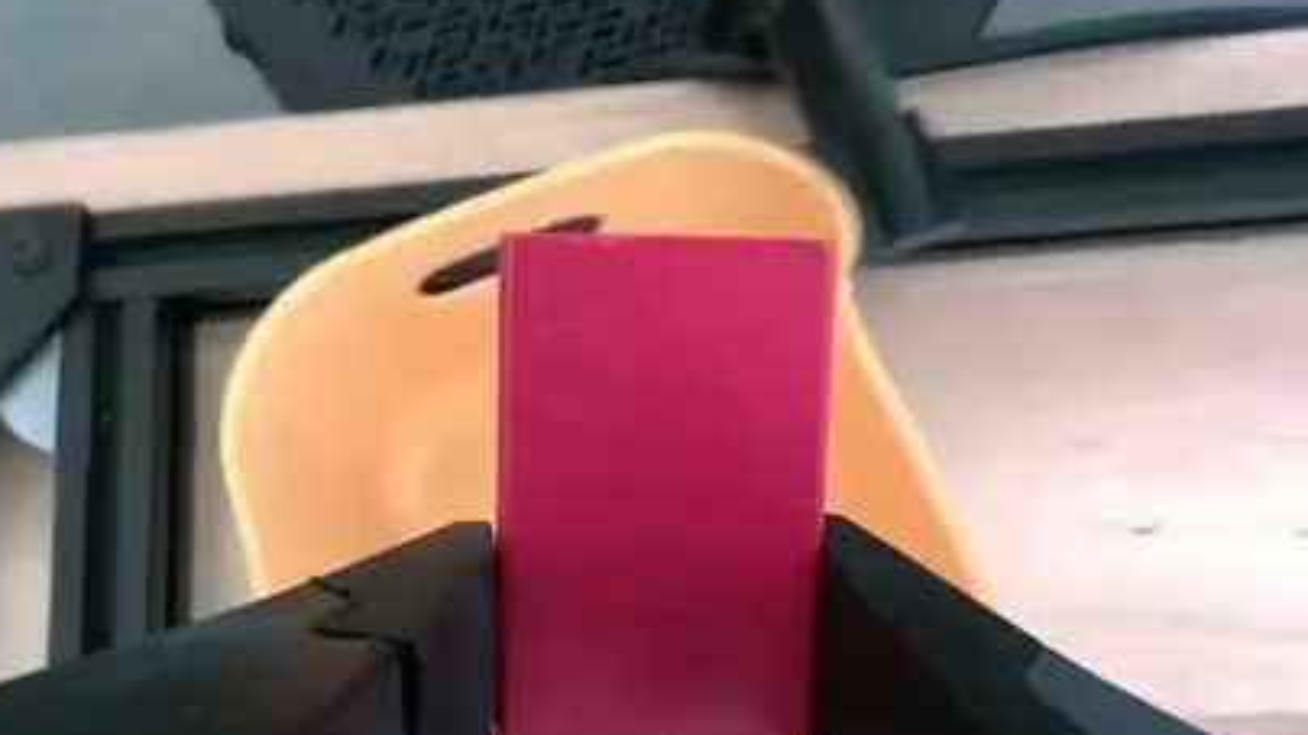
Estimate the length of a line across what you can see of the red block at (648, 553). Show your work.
Physical size ≈ 2.9 cm
Edges: (500, 551), (818, 557)
Apparent size = √((818 - 500)² + (557 - 551)²) = 318 px
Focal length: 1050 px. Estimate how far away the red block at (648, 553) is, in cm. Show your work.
Depth = focal length · physical size / apparent size = 1050 · 2.9 / 318 = 9.6 cm
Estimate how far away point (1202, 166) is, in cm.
20.6
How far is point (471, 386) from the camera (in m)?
0.212
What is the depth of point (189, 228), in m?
0.214
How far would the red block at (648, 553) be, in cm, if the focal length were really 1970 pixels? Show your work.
Depth = focal length · physical size / apparent size = 1970 · 2.9 / 318 = 18.0 cm
